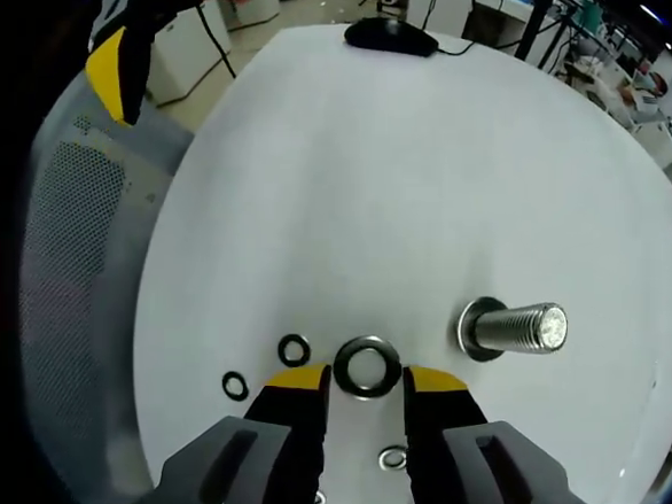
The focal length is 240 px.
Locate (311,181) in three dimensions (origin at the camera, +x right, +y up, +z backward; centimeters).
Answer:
(-1.6, 4.6, -15.4)

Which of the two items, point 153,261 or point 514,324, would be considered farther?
point 153,261

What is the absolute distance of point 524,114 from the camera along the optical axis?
0.539 feet

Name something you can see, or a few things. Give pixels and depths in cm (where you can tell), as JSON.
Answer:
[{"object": "dark computer mouse", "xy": [388, 33]}, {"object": "large upright bolt", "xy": [514, 330], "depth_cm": 7.1}, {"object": "large washer", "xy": [366, 366], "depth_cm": 11.8}]

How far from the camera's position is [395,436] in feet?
0.340

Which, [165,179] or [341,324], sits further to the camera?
[165,179]

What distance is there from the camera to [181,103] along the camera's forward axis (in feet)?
4.414

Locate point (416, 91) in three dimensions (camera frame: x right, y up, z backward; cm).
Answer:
(6.9, 14.7, -17.7)

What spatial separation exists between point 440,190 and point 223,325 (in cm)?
16.1

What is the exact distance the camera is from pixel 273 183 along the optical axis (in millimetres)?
157

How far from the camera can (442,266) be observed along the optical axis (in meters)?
0.130

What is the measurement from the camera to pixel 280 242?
0.144 metres

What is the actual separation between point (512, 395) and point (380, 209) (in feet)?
0.478

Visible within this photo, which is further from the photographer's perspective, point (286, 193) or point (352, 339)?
point (286, 193)

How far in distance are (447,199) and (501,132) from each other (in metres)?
0.102

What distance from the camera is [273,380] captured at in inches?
3.32

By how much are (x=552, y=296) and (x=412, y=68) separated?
24.5cm

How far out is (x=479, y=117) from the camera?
163mm
